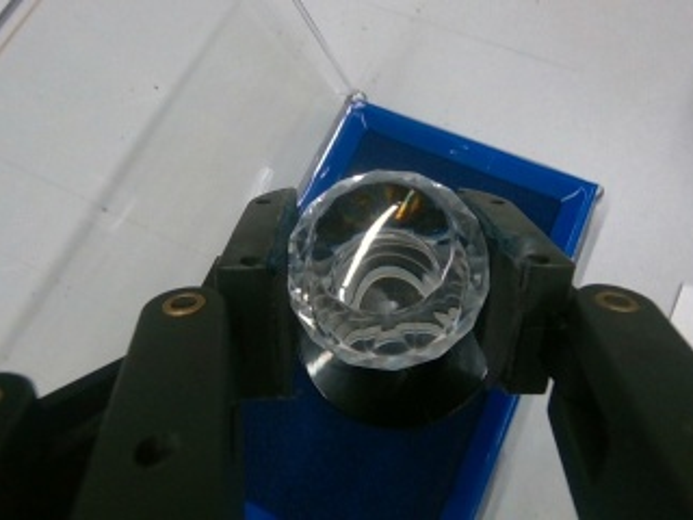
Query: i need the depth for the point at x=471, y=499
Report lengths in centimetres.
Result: 12.1
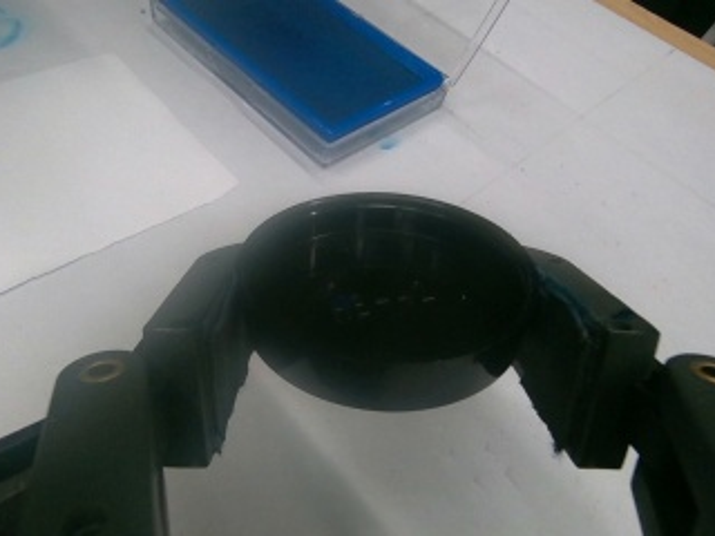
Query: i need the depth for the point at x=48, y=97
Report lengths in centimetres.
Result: 20.5
